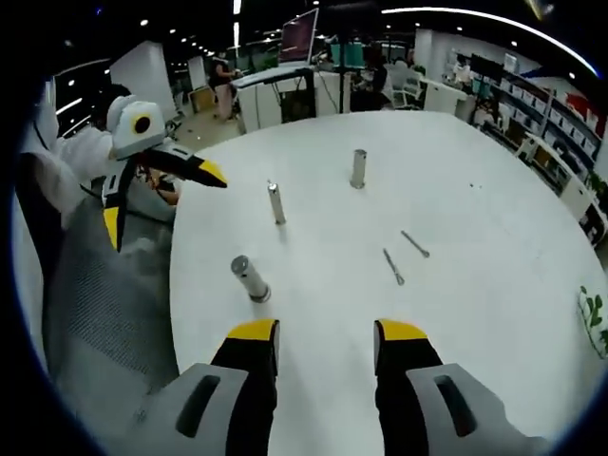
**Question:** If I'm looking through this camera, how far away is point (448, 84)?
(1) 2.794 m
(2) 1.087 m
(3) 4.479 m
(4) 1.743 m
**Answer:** (1) 2.794 m

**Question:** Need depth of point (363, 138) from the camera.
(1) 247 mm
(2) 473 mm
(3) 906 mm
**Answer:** (2) 473 mm

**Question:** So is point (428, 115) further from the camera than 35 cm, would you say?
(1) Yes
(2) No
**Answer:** (1) Yes

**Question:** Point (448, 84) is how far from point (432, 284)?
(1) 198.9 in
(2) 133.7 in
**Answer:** (1) 198.9 in

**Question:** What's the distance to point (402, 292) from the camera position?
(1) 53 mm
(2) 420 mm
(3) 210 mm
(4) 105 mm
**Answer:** (3) 210 mm

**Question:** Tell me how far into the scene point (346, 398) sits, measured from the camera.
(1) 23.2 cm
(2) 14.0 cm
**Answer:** (2) 14.0 cm

